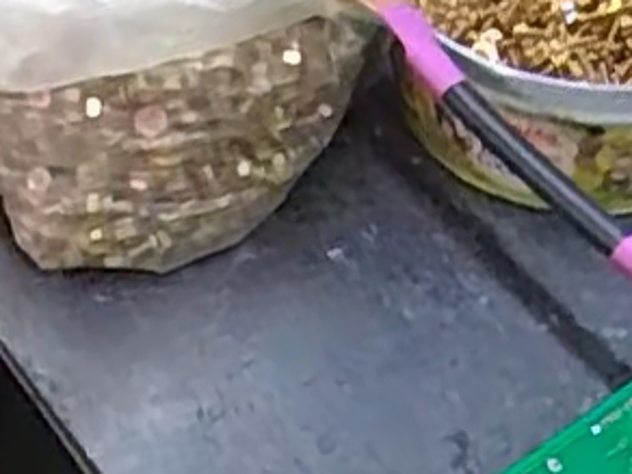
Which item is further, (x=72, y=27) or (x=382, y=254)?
(x=382, y=254)

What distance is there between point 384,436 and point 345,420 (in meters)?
0.014

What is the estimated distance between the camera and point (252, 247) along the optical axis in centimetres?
45.2

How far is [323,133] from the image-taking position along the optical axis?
45.3 cm

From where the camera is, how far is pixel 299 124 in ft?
1.443

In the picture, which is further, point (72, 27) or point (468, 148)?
point (468, 148)

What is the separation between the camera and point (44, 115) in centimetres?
42.2

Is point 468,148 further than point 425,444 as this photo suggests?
Yes

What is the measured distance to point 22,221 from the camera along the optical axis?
0.446 m

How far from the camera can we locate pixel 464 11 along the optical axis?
44.5cm

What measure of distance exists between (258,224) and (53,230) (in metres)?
0.070

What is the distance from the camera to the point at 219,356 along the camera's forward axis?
423mm

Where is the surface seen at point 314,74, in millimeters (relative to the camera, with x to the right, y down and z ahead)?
(0, -54, 428)

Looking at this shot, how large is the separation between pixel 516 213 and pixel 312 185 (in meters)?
0.074

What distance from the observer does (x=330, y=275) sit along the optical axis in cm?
44.0

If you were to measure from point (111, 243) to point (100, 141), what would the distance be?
0.036 metres

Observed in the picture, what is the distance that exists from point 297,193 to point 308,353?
70 mm

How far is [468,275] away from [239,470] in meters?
0.102

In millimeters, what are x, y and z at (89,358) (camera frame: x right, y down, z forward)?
(-75, 40, 432)

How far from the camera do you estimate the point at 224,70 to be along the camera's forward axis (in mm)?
411

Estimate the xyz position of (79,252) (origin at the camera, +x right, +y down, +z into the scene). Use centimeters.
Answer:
(-8.0, 0.5, 44.2)
